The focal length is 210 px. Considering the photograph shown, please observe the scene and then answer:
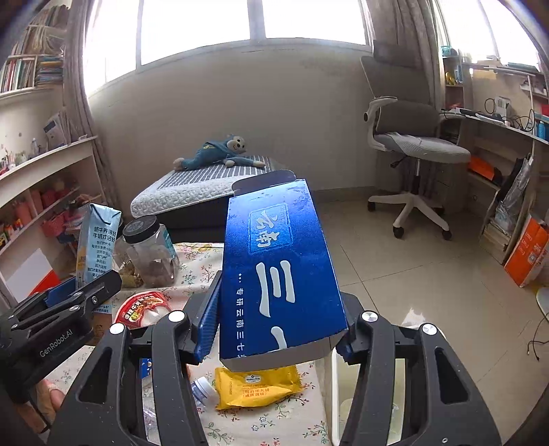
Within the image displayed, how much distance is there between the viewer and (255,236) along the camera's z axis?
11.1 centimetres

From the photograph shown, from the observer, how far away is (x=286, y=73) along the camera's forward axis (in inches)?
38.97

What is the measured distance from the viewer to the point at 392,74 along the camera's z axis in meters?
0.88

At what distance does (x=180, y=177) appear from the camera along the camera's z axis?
0.82 metres

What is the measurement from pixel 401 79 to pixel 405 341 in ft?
4.67

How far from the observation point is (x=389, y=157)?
45.48 inches

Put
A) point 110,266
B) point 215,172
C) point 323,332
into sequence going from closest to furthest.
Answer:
1. point 323,332
2. point 110,266
3. point 215,172

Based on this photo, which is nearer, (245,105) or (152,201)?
(152,201)

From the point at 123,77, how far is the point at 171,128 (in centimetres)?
55.8

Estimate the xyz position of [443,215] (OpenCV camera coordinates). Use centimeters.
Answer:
(112.8, -6.0, 109.0)

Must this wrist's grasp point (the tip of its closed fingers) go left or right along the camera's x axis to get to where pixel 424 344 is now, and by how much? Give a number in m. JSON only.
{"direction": "right", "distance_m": 0.054}

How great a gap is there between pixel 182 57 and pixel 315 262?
4.526 feet

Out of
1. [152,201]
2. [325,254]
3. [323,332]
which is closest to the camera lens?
[323,332]

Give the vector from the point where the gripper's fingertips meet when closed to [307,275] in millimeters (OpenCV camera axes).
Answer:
(13, -14, -40)

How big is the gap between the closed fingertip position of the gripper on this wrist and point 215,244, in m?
0.47

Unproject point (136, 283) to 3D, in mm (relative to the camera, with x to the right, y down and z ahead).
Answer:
(-348, 149, 434)

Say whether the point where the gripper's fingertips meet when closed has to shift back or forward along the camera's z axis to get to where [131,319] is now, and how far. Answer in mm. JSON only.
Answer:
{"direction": "forward", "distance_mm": 156}

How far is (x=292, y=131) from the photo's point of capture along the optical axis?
1.17 meters

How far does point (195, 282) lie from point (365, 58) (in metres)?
1.39

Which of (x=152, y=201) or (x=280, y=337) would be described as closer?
(x=280, y=337)

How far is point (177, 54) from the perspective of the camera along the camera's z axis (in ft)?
2.79

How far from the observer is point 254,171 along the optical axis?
0.77m

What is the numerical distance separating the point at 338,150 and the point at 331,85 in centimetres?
42.2

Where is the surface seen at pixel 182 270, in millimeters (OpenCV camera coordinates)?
(-234, 118, 495)

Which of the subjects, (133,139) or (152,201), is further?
(133,139)

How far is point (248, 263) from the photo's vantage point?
0.10 metres

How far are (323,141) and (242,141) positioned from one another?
53.2 centimetres
